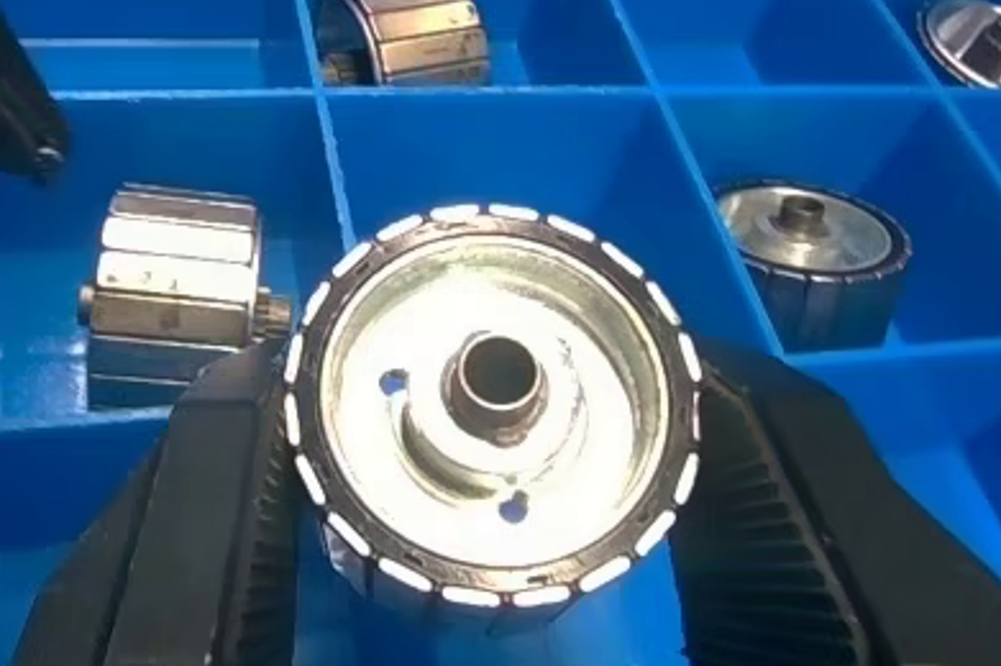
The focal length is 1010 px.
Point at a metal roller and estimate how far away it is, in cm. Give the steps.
Pixel: (490, 375)
Edges: (492, 208), (492, 628)
Apparent size = 628 - 208 = 420 px
True size ~ 3.7 cm
Depth = focal length * true size / apparent size = 1010 * 3.7 / 420 = 8.9 cm
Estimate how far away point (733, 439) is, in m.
0.08
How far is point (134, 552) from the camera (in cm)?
6.8
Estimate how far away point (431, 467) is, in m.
0.08
